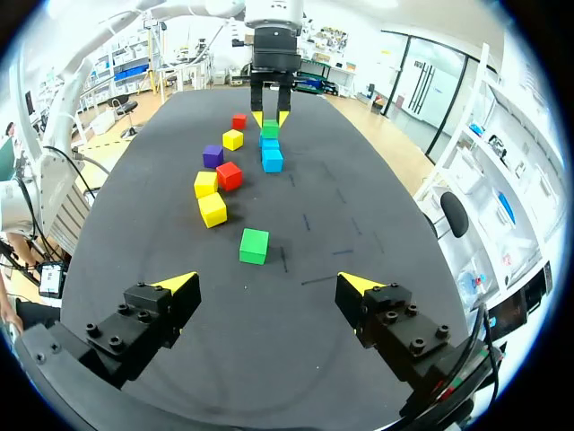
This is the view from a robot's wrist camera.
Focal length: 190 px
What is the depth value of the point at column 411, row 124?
291.2 cm

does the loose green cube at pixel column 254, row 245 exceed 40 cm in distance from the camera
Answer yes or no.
no

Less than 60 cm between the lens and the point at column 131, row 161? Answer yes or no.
yes

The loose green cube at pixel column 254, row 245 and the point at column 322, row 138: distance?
37.1 cm

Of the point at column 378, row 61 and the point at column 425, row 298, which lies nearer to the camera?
the point at column 425, row 298

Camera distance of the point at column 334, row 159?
40.3 cm

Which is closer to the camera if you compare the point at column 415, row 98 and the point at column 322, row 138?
the point at column 322, row 138

